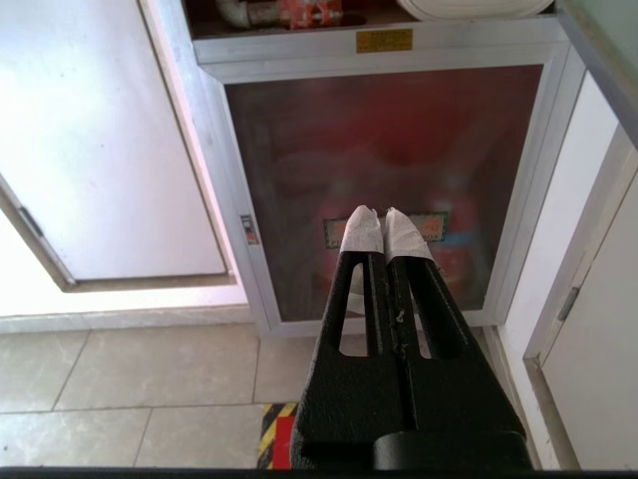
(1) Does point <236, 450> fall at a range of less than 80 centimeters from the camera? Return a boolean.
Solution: false
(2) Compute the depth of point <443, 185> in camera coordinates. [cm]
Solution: 89.2 centimeters
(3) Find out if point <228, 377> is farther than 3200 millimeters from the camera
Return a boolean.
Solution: false
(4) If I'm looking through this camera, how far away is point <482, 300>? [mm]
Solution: 1143 millimeters
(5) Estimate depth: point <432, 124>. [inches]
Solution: 31.3 inches
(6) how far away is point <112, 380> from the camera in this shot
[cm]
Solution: 139.1 centimeters
